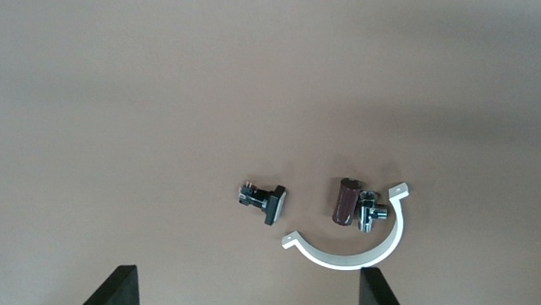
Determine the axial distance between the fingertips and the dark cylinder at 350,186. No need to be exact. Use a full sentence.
Looking down the gripper's axis, the fingertips are behind the dark cylinder at 350,186 by 34 cm.
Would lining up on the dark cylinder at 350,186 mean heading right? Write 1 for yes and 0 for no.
1
